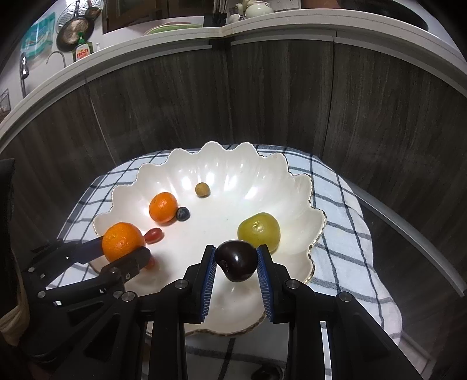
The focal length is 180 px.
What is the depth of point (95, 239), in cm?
13.3
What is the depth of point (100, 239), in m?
0.136
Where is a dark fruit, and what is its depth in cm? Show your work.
Pixel: (235, 256)
Endpoints: (225, 241), (250, 276)
Span in the image = sqrt((250 - 225)^2 + (276 - 241)^2) = 43 px
Real span ≈ 2.7 cm
Distance = focal length * real span / span in the image = 180 * 2.7 / 43 = 11.3 cm
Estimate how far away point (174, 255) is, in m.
0.216
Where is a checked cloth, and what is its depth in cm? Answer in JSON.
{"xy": [343, 252], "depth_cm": 19.4}
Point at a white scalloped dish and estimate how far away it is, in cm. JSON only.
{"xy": [248, 184], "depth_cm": 27.5}
